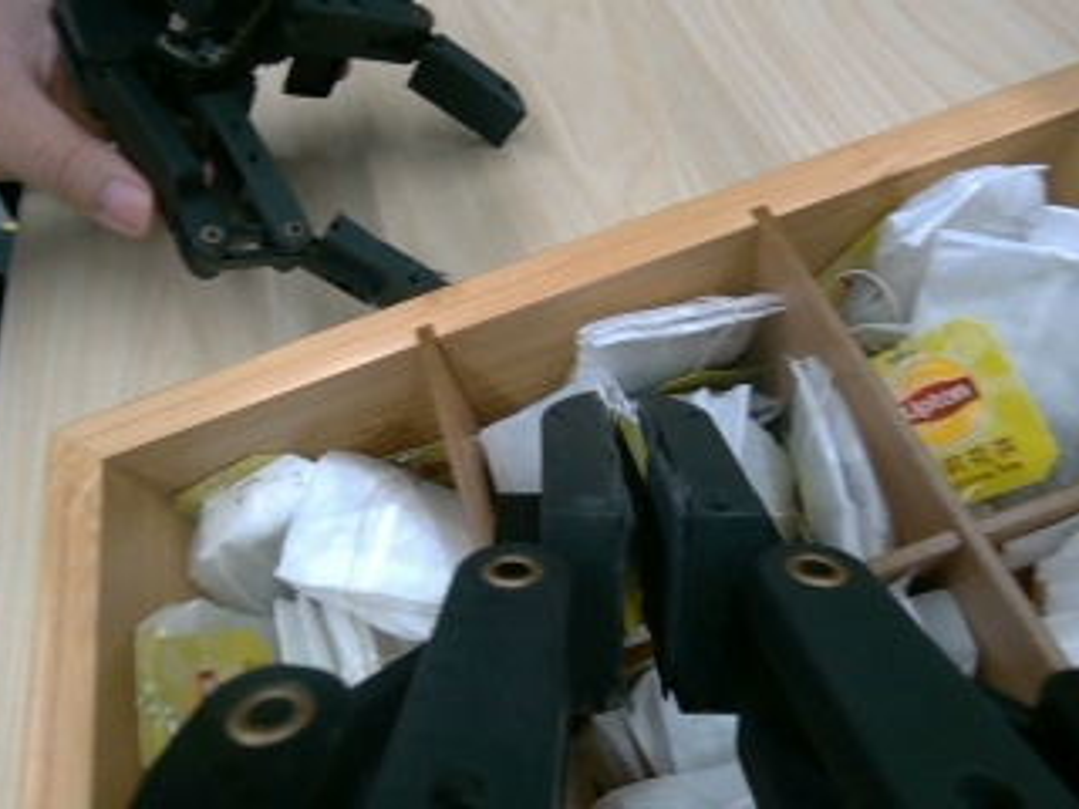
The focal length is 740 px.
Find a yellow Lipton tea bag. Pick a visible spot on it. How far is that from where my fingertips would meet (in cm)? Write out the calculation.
Where the fingertips would meet: at (613, 446), depth ≈ 11.2 cm
Yellow Lipton tea bag: at (945, 372), depth ≈ 13.2 cm
Ahead = object depth - fingertip depth = 13.2 - 11.2 = 2.0 cm
Right of the fingertips ≈ 6.2 cm
Down from the fingertips ≈ -1.2 cm
Straight-line distance = sqrt(ahead^2 + right^2 + down^2) = sqrt(2.0^2 + 6.2^2 + (-1.2)^2) = 6.6 cm
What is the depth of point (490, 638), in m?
0.061
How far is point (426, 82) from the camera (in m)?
0.258
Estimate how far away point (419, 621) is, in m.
0.133
